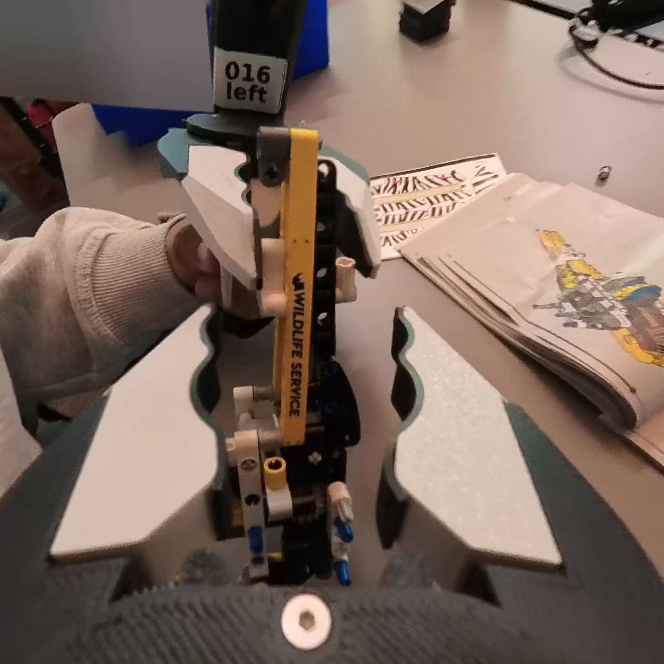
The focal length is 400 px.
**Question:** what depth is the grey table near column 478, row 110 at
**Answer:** 41.0 cm.

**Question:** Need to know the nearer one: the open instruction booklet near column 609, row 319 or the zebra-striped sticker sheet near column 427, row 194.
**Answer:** The open instruction booklet.

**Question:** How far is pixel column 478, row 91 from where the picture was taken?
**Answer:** 42.8 cm.

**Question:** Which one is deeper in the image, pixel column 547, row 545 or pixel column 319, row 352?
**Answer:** Pixel column 319, row 352.

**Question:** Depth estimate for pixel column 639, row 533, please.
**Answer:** 20.2 cm.

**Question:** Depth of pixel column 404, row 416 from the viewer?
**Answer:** 10.8 cm.

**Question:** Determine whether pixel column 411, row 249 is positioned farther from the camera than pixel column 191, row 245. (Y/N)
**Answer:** Y.

